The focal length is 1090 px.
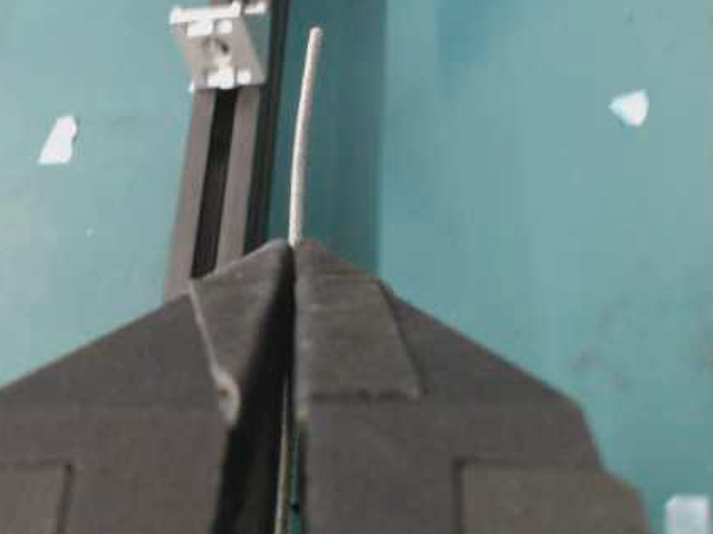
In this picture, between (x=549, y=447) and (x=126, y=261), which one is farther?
(x=126, y=261)

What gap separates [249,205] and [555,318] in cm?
8.4

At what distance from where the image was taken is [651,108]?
0.316 metres

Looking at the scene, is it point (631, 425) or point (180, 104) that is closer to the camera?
point (631, 425)

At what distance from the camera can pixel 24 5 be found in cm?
38.4

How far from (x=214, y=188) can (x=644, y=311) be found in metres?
0.116

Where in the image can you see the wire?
[306, 123]

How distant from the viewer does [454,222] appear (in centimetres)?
30.7

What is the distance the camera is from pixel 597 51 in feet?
1.085

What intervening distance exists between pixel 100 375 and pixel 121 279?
230mm

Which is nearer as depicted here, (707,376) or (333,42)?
(707,376)

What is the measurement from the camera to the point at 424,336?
0.106 meters

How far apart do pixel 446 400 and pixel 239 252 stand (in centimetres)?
18.7

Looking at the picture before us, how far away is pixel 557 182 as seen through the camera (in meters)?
0.308

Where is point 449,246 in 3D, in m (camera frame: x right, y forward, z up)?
(0.026, 0.303, 0.006)

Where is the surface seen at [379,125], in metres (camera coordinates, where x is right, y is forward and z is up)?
(0.007, 0.331, 0.043)

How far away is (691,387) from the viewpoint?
10.63 inches

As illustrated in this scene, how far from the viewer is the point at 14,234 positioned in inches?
12.99

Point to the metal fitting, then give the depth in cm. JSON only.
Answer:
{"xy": [221, 47], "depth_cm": 28.7}
